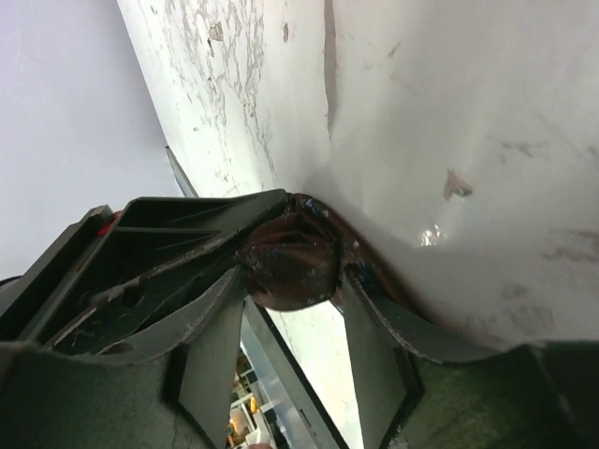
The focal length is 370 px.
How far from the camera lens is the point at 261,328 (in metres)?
0.49

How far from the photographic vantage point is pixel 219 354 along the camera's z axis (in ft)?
0.33

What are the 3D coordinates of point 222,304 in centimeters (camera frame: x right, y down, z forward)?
(-2.2, 2.3, 10.6)

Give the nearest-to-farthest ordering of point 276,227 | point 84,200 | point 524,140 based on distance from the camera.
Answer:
1. point 524,140
2. point 276,227
3. point 84,200

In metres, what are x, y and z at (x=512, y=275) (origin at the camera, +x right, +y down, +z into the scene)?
(0.048, 0.011, 0.082)

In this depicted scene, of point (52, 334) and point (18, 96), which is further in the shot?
point (18, 96)

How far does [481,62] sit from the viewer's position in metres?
0.07

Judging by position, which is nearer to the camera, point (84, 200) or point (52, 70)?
point (52, 70)

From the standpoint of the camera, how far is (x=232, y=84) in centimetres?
20.8

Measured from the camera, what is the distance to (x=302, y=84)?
0.441 feet

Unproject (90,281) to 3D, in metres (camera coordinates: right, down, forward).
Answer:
(-0.083, 0.022, 0.145)

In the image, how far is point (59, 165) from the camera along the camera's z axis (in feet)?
2.27

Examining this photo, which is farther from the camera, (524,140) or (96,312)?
(96,312)

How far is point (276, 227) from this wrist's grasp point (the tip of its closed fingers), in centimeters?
2.4

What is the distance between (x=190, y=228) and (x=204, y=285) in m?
0.03

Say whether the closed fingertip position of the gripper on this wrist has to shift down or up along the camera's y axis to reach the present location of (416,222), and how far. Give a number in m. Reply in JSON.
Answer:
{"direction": "up", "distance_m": 0.022}

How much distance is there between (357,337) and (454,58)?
8.4cm

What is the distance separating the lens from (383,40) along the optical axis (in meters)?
0.09

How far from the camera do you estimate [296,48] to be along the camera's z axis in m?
0.13

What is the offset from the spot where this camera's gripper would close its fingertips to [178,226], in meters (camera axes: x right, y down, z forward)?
(-0.059, -0.020, 0.037)

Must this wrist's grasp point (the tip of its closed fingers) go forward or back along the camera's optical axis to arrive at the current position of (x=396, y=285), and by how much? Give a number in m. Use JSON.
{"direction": "back", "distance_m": 0.020}

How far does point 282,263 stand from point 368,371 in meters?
0.06

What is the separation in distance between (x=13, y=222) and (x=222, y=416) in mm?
806

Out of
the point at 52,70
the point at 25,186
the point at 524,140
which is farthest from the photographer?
the point at 25,186

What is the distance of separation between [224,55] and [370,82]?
130 mm

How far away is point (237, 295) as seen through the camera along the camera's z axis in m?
0.13

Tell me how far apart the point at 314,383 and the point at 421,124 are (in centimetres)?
30.2
